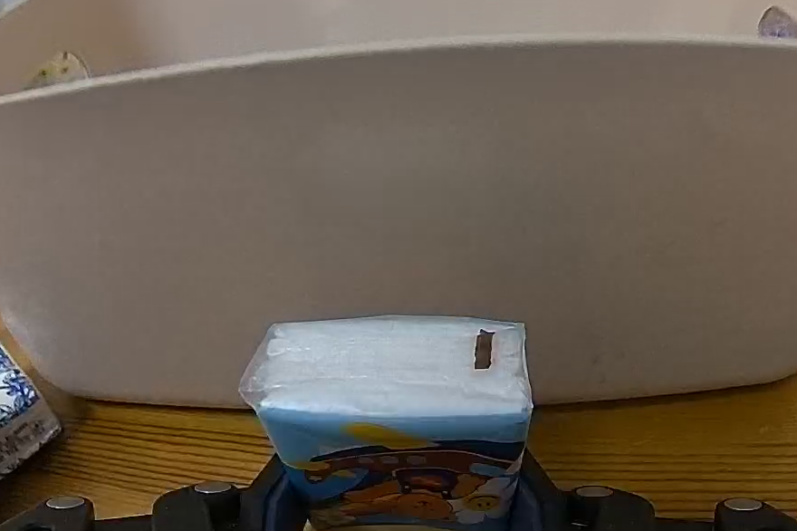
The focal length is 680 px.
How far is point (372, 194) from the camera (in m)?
0.134
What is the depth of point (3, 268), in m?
0.158
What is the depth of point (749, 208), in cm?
13.5
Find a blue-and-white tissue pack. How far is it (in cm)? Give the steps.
Pixel: (394, 419)
Opposite edges: (267, 434), (526, 434)
Size in pixels = 526 - 267 = 259 px
Actual size ≈ 4.0 cm
Distance from the camera = focal length * actual size / size in pixels = 680 * 4.0 / 259 = 10.5 cm
